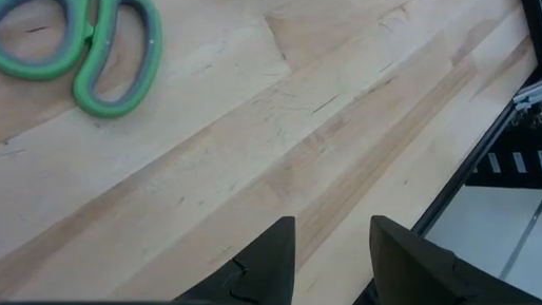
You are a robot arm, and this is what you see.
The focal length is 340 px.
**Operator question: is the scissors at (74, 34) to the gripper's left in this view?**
yes

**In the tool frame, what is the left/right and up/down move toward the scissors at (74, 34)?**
0.125m to the left, 0.061m up

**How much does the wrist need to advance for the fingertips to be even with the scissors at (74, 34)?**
0.084m

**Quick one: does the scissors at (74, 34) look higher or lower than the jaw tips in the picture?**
higher

